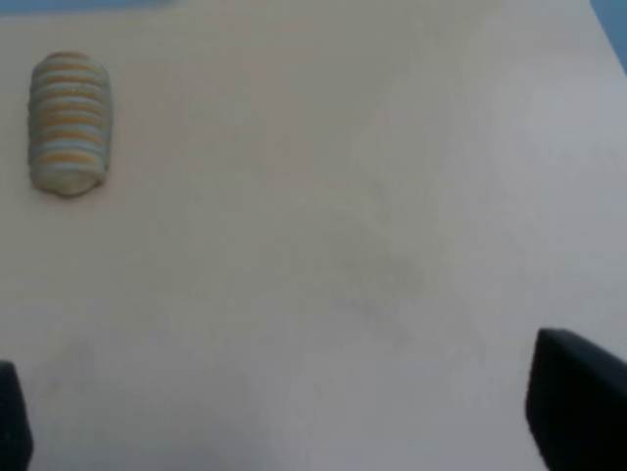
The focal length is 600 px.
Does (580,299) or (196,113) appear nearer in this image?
(580,299)

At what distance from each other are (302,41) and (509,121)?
0.687 feet

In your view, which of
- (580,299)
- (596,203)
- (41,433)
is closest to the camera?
(41,433)

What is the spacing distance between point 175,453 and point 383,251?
0.646 ft

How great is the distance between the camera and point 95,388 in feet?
1.27

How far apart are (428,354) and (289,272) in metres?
0.11

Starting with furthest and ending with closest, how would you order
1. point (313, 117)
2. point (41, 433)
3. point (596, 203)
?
point (313, 117), point (596, 203), point (41, 433)

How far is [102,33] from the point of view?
586mm

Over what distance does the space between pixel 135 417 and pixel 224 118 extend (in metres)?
0.26

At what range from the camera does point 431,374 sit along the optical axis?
0.39 m

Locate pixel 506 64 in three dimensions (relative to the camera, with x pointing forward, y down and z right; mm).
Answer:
(557, -169, 172)

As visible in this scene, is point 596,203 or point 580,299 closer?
point 580,299

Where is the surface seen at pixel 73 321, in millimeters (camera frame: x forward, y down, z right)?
(414, 50, -167)

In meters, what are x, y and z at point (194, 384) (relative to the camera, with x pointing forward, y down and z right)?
(0.387, 0.087, -0.080)

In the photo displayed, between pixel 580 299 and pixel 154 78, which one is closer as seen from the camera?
pixel 580 299

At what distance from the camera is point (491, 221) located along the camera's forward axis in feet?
1.50

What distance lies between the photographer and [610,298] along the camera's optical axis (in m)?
0.42

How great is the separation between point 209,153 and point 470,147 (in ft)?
0.71

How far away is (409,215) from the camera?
46.2 cm

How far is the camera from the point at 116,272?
0.44 meters

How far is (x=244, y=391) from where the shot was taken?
1.261 feet

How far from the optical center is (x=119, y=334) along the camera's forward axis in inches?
16.07

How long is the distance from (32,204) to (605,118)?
47.5 centimetres
